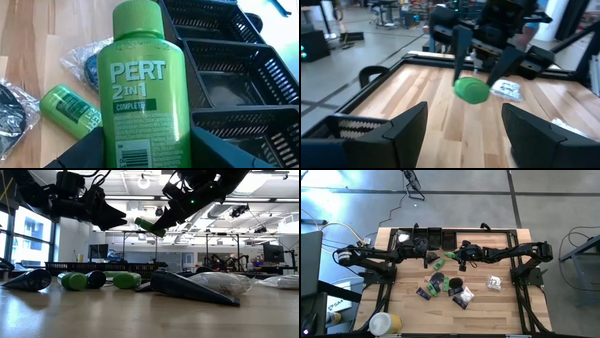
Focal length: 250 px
[request] Checking: how far is the green Pert bottle seen at (140, 108) from my camera right now, in cm? Roughly is fine. Digits only.
[reply] 9
[request] Find the distance between the green Pert bottle seen at (140, 108) and the point at (137, 162). Report lengths in cm. Roughly is fine. Digits only.
[reply] 2
[request] What is the true 3D distance from the point at (78, 46) to the point at (271, 91), in cm? Roughly is fine. Digits only.
[reply] 29
[request] I wonder if the point at (78, 46) is further away from the camera than the point at (131, 47). Yes or no?
[reply] yes
[request] Can you tell how far the point at (271, 91) is from the camera, in cm? Roughly is fine. Digits only.
[reply] 39
[request] How much is the distance from the point at (188, 57) to the point at (131, 47), in cm? Roughly is fine. Digits only.
[reply] 24
[request] the point at (137, 162) further than 4 centimetres from cam
Yes or no?
[reply] yes
